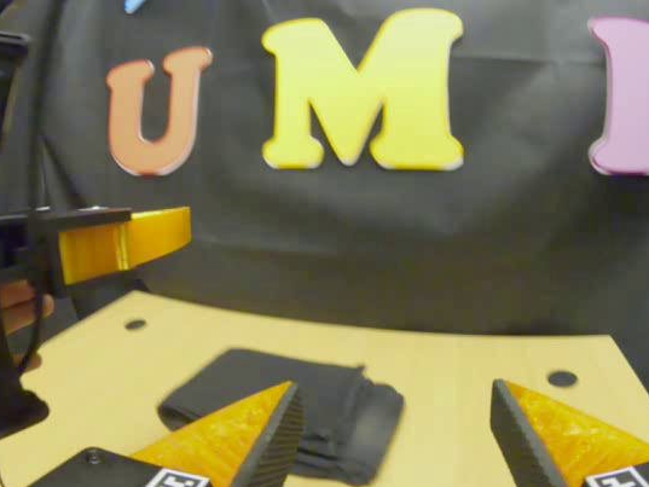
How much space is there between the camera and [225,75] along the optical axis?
0.724m

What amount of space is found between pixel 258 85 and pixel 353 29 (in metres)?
0.222

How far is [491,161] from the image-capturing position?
0.592 metres

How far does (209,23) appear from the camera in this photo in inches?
27.97

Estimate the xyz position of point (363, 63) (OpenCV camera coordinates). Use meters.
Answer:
(0.057, -0.369, 0.633)

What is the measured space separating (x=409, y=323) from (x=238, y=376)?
0.354 metres

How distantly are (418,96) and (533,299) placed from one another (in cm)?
46.9

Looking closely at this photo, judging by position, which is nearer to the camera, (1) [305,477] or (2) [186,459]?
(2) [186,459]

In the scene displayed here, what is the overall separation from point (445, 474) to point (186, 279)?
719 mm

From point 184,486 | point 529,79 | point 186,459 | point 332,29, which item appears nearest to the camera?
point 184,486

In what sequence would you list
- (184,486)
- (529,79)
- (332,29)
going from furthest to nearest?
(332,29) > (529,79) > (184,486)

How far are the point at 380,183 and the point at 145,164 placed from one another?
562mm

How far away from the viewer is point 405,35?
1.949ft

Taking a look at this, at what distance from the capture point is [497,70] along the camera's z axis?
563 millimetres

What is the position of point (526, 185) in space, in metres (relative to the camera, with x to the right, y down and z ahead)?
(0.332, -0.110, 0.577)

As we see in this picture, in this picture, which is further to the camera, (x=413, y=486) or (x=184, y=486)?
(x=413, y=486)

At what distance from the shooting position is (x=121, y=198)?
886 mm

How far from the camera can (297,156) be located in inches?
27.91

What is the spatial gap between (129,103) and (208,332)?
636 mm

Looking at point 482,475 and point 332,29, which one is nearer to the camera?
point 482,475

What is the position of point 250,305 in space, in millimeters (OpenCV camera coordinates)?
(-167, 154, 845)

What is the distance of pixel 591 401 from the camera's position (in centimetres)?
45.1

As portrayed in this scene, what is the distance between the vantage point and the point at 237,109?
28.84 inches
